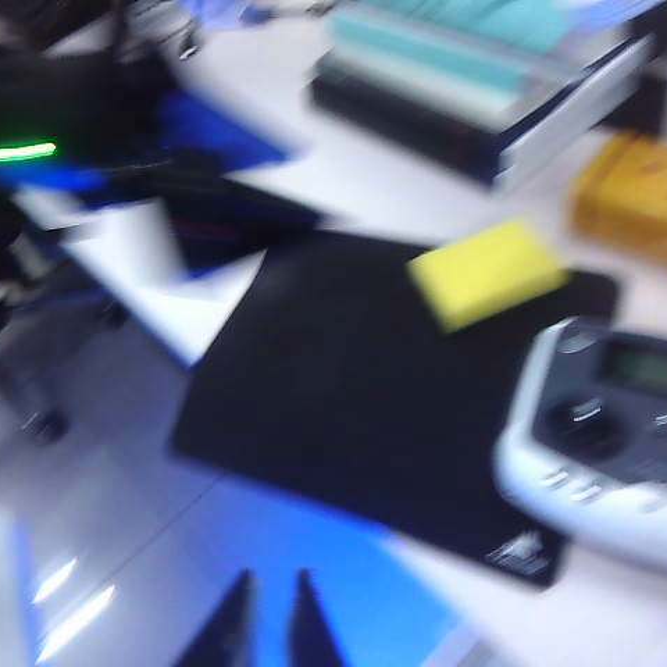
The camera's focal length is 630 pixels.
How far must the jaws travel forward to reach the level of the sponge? 39.5 centimeters
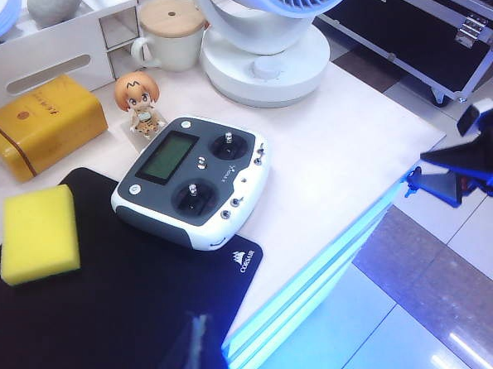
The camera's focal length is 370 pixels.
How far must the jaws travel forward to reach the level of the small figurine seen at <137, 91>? 39.3 centimeters
